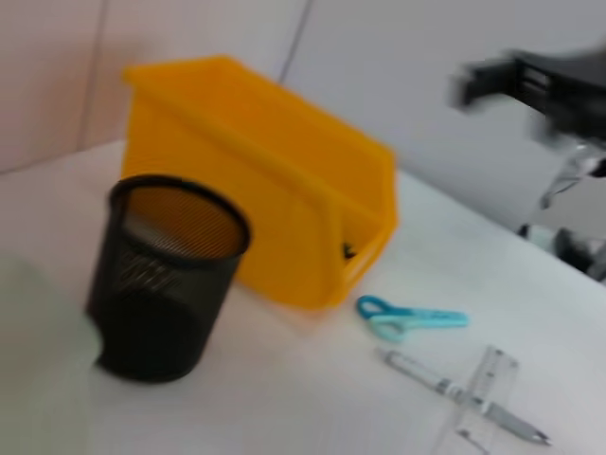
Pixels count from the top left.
<question>Which is at a greater distance from the camera, point (x=555, y=354) or the holder located at (x=166, y=275)?
[A] the holder located at (x=166, y=275)
[B] point (x=555, y=354)</question>
<answer>B</answer>
<question>Which would the camera see as farther away: point (x=567, y=274) or point (x=154, y=264)?
[A] point (x=567, y=274)
[B] point (x=154, y=264)</question>
<answer>A</answer>
<question>Tell which is farther away: point (x=148, y=410) or point (x=292, y=308).
[A] point (x=292, y=308)
[B] point (x=148, y=410)</question>
<answer>A</answer>
<question>How far is point (x=365, y=154) located from the holder located at (x=166, y=275)?
[A] 11.6 cm
[B] 24.7 cm
[C] 8.0 cm
[D] 17.0 cm</question>
<answer>B</answer>
<question>Estimate depth: point (x=365, y=154).
[A] 49.6 cm
[B] 79.2 cm</question>
<answer>A</answer>
<question>Checking: how far is point (x=50, y=345) from my camera right now?
[A] 9.4 cm
[B] 29.2 cm
[C] 16.5 cm
[D] 51.7 cm</question>
<answer>B</answer>
<question>Next, the distance between point (x=148, y=410) and point (x=154, y=264).
[A] 9.4 cm
[B] 3.5 cm
[C] 5.8 cm</question>
<answer>A</answer>
